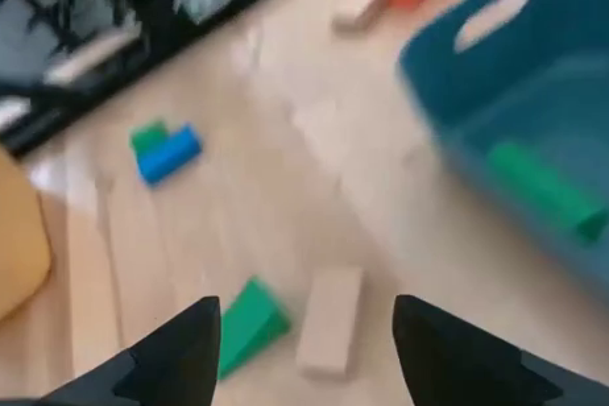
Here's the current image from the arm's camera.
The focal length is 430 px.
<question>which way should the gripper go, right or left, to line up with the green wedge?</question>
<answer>left</answer>
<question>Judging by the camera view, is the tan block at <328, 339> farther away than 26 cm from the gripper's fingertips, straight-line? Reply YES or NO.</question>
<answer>NO</answer>
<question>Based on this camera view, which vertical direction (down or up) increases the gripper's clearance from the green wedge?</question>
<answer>up</answer>
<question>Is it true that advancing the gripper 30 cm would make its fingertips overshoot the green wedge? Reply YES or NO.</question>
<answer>YES</answer>
